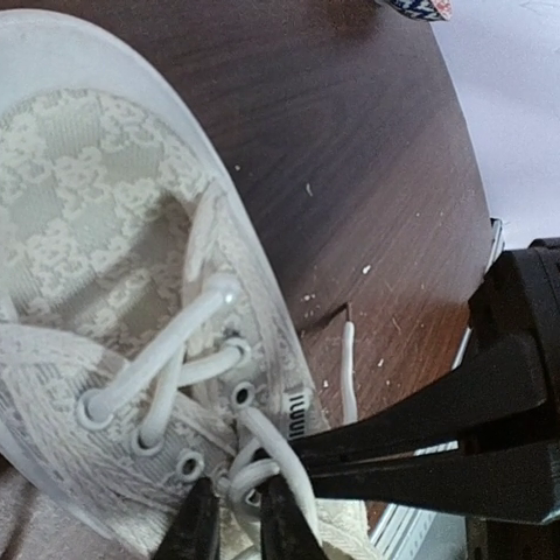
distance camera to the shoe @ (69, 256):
8 cm
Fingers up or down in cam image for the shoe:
Up
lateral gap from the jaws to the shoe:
4 cm to the left
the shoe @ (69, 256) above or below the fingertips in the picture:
Above
